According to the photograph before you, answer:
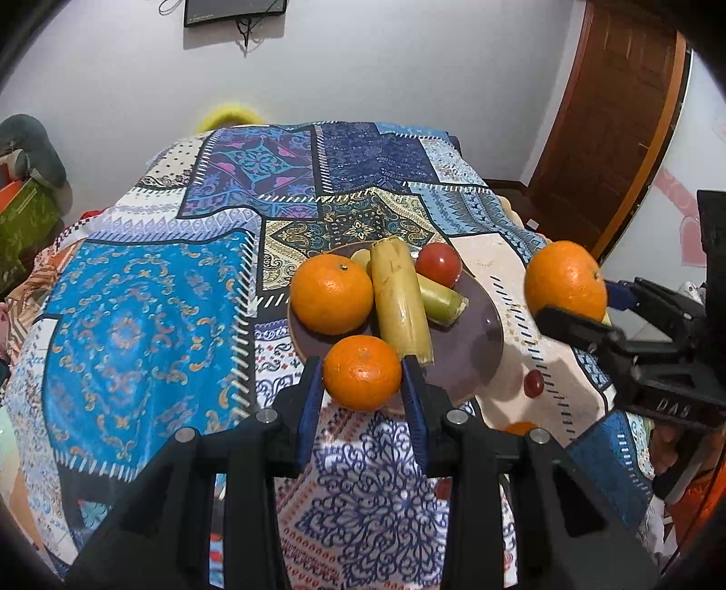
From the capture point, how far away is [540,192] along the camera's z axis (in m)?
1.736

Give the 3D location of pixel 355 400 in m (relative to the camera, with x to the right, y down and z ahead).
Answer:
(-0.003, 0.042, 0.102)

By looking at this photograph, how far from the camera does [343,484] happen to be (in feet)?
0.499

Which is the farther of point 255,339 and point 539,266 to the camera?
point 255,339

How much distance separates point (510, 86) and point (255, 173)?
1745 mm

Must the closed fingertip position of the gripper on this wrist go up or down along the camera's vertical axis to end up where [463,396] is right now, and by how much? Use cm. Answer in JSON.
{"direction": "down", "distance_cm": 4.3}

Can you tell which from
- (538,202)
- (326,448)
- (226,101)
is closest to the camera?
(326,448)

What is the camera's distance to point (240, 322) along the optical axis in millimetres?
218

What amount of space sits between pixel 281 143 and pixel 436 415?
1.648ft

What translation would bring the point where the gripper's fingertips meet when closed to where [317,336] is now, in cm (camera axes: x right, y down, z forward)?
(-3.6, 0.0, 8.6)

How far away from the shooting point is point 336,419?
183 millimetres

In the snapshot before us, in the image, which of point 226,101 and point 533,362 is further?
point 226,101

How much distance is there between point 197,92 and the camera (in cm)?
76.0

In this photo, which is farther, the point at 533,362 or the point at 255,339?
the point at 533,362

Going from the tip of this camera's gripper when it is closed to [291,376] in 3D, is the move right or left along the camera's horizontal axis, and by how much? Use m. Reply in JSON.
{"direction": "left", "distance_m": 0.053}

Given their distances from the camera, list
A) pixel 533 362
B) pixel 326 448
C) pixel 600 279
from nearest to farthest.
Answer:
pixel 600 279, pixel 326 448, pixel 533 362

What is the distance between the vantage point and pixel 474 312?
0.851 ft

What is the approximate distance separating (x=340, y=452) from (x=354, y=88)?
1.342 meters

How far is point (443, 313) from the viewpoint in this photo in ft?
0.767

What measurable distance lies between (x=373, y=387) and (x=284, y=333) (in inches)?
5.35

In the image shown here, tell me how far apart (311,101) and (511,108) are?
1.286 meters

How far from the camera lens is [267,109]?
3.150 ft

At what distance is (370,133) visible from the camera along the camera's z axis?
0.491 metres

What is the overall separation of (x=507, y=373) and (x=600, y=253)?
1225 mm

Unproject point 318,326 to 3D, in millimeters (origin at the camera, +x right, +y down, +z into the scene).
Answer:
(-34, 25, 204)

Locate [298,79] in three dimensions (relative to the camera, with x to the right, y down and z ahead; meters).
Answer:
(-0.277, -0.901, 0.903)

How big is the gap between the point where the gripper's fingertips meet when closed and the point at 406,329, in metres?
0.070
